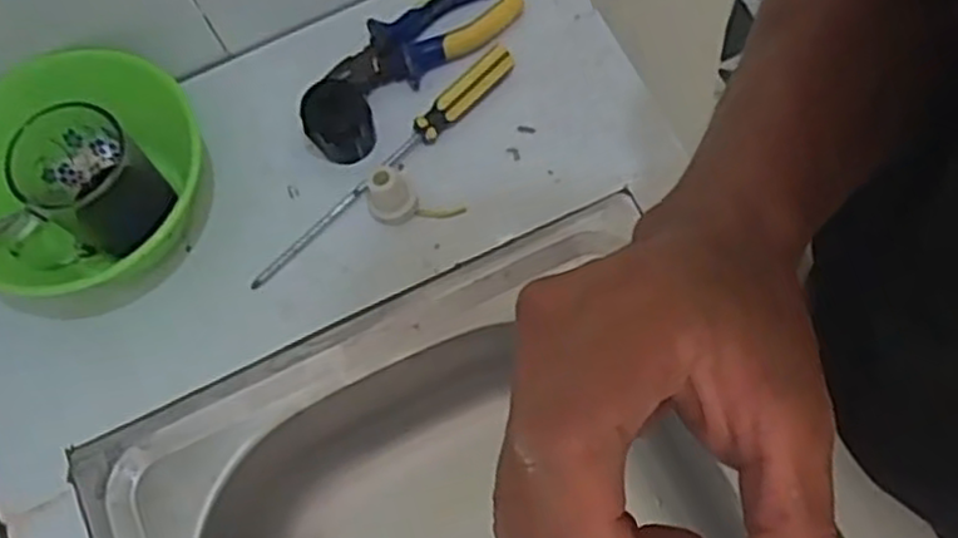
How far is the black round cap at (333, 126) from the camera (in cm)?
57.8
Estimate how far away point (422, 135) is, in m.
0.564
